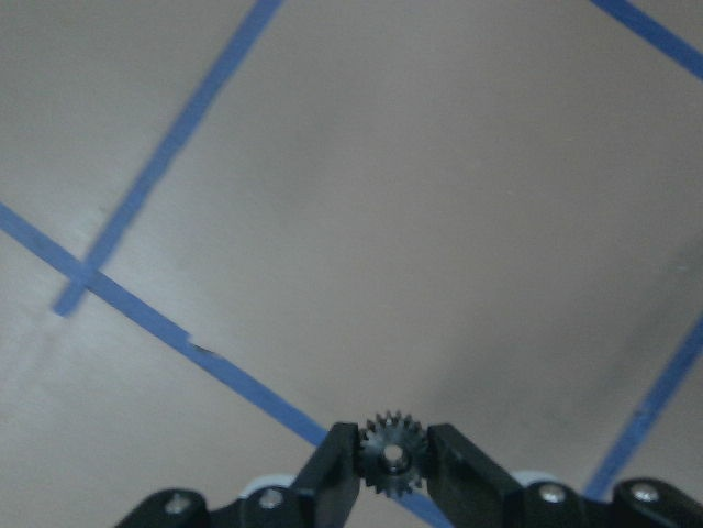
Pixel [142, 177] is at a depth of 232 mm.
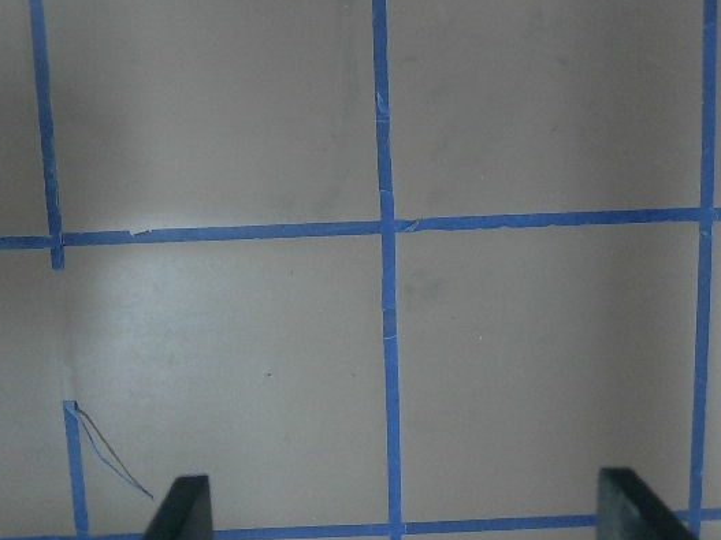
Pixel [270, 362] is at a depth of 489 mm.
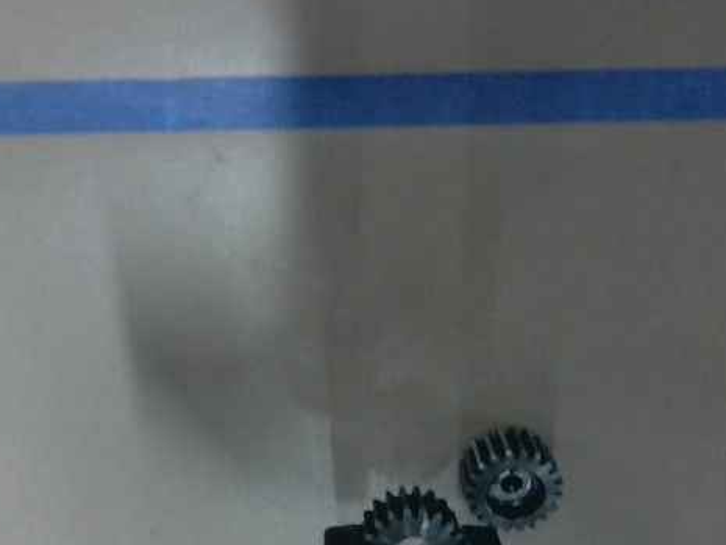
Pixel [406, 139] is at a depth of 146 mm.
